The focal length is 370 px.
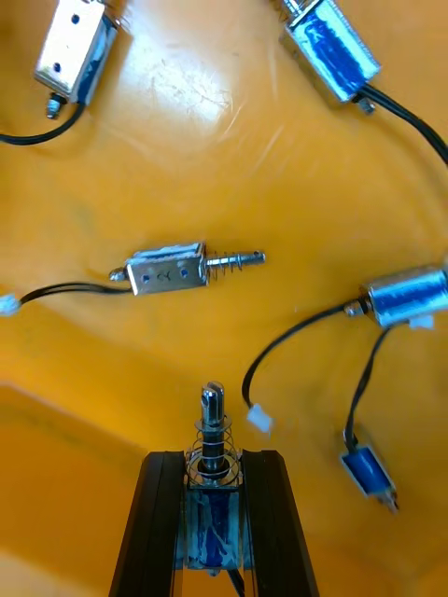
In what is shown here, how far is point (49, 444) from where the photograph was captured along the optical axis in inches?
6.75

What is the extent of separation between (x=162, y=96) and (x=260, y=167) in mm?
44

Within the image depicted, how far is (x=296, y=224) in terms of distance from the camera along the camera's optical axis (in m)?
0.145

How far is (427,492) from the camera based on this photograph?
0.186 metres

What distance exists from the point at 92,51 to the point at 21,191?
0.205 feet

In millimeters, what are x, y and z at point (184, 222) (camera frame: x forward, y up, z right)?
(148, 27, -12)

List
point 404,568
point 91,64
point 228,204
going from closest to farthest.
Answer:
point 91,64
point 228,204
point 404,568

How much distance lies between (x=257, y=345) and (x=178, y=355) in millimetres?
36

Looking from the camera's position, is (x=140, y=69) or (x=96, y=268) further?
(x=96, y=268)

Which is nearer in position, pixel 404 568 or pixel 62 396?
pixel 62 396

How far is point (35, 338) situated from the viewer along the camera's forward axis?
173mm

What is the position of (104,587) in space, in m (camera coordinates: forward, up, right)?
(0.137, -0.113, -0.042)

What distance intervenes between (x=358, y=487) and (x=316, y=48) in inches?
7.82

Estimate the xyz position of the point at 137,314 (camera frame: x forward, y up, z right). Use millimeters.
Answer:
(164, -11, -35)

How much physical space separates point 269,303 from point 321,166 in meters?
0.058

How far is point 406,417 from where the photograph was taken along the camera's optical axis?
0.563 ft

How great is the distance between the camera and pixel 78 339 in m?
0.171

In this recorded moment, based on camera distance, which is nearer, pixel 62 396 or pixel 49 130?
pixel 49 130

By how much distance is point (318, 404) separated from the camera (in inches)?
6.82

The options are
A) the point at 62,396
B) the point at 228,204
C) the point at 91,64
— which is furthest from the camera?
the point at 62,396

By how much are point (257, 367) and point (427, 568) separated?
161mm

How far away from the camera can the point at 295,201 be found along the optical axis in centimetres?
14.2

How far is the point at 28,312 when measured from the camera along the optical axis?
16.9 cm
